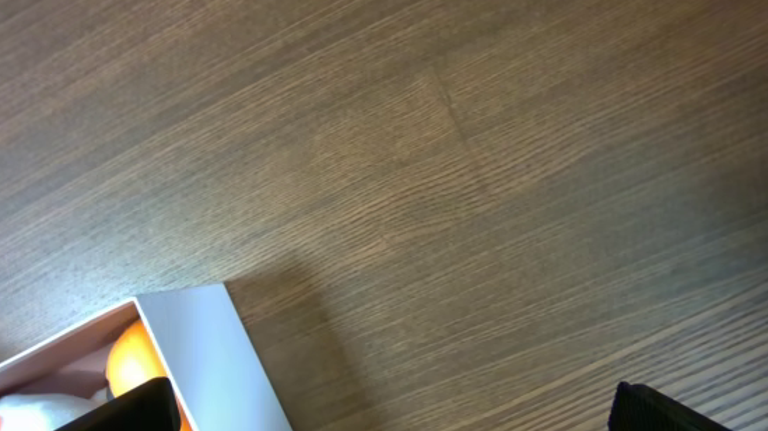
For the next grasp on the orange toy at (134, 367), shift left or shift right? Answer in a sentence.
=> Relative to the end effector, the orange toy at (134, 367) falls on the left.
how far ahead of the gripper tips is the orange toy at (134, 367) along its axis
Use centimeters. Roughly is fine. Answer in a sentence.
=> Looking down the gripper's axis, the fingertips are behind the orange toy at (134, 367) by 13 cm.
